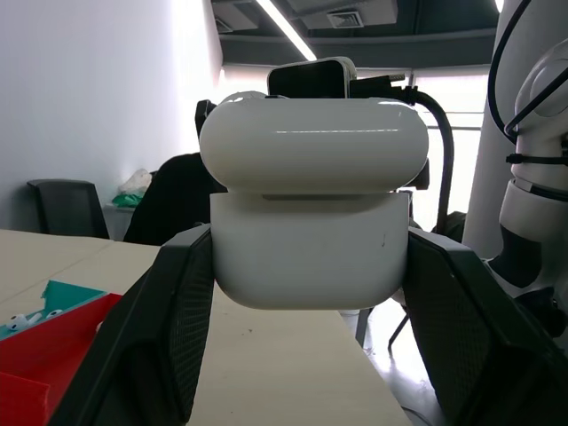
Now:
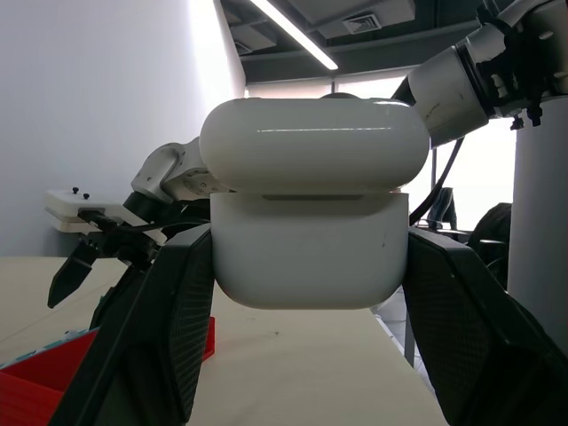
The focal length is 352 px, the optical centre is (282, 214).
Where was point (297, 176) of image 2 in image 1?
moved
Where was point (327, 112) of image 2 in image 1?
moved
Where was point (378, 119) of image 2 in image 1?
moved
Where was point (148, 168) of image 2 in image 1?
moved
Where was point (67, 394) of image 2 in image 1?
on the gripper
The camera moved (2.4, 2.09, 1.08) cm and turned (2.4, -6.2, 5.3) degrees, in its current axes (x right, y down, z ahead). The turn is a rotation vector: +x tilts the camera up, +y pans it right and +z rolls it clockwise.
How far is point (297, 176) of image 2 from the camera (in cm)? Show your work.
In image 1: it moved, so can't triangulate
Depth: about 7.6 cm
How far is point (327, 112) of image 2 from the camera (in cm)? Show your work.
In image 1: it moved, so can't triangulate
Depth: about 7.5 cm
